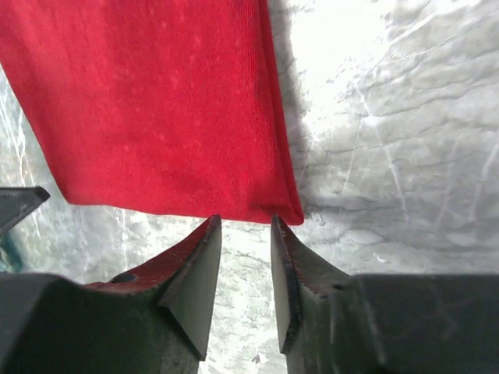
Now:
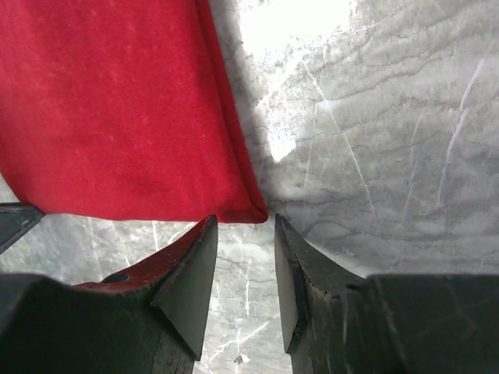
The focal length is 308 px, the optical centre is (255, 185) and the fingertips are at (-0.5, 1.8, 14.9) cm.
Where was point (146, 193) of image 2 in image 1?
[189, 190]
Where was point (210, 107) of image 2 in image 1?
[265, 115]
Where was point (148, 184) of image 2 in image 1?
[192, 182]
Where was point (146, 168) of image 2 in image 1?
[192, 167]
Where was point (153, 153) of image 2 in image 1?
[201, 154]
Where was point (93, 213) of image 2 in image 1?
[133, 206]
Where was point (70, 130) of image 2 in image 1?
[123, 128]
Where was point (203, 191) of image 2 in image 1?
[246, 191]
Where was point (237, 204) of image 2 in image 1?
[278, 206]
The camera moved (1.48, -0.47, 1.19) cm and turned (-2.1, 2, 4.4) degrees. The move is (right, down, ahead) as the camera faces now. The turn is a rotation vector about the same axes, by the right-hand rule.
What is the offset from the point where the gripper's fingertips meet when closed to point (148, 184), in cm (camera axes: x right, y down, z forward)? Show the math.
In image 1: (192, 182)
Lens distortion: small
With the camera's turn undone = (192, 182) rotated by (2.1, -2, -4.4) degrees = (180, 176)
Disparity in x = 180 − 148 = 32 px
Pixels from centre = 180 − 255 = -75 px
Depth = (focal length × move right − pixels from centre × move ahead) ÷ disparity = (308 × 1.48 − (-75) × 1.19) ÷ 32 = (455.84 − (-89.25)) ÷ 32 = 545.09 ÷ 32 = 17.0 cm
Right of the camera = (x − centre x) × depth ÷ focal length = (148 − 255) × 17.0 ÷ 308 = -5.9 cm
Down from the camera = (y − centre y) × depth ÷ focal length = (184 − 185) × 17.0 ÷ 308 = -0.1 cm
Offset = (right, down, depth) − fingertips = (-5.9, -0.1, 17.0) − (-0.5, 1.8, 14.9) = (-5.4, -1.9, 2.1) cm
Would the fingertips close on that exact spot? no
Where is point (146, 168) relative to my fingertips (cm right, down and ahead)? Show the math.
In image 1: (192, 167)
Lens distortion: small
With the camera's turn undone = (192, 167) rotated by (2.1, -2, -4.4) degrees = (179, 161)
Disparity in x = 179 − 146 = 33 px
Pixels from centre = 179 − 255 = -76 px
Depth = (focal length × move right − pixels from centre × move ahead) ÷ disparity = (308 × 1.48 − (-76) × 1.19) ÷ 33 = (455.84 − (-90.44)) ÷ 33 = 546.28 ÷ 33 = 16.6 cm
Right of the camera = (x − centre x) × depth ÷ focal length = (146 − 255) × 16.6 ÷ 308 = -5.9 cm
Down from the camera = (y − centre y) × depth ÷ focal length = (168 − 185) × 16.6 ÷ 308 = -0.9 cm
Offset = (right, down, depth) − fingertips = (-5.9, -0.9, 16.6) − (-0.5, 1.8, 14.9) = (-5.4, -2.7, 1.7) cm
Would the fingertips close on that exact spot? no
